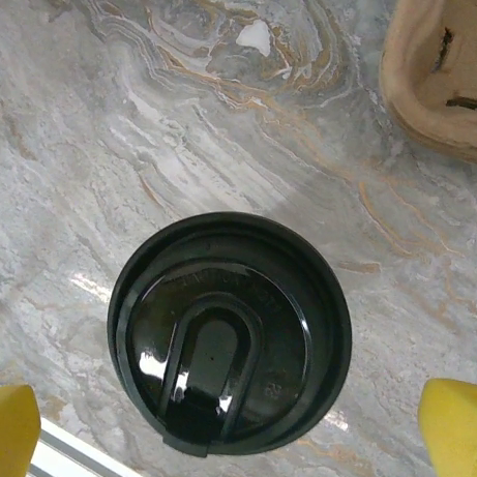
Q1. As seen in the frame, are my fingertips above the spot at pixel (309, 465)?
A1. Yes.

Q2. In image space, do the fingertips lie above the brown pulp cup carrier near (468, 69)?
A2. No.

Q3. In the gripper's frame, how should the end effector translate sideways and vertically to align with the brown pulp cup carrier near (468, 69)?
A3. Right: 12 cm and up: 7 cm.

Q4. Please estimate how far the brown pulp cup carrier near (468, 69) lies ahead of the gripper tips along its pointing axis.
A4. 15 cm.

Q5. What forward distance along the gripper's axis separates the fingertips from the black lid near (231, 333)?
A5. 4 cm.

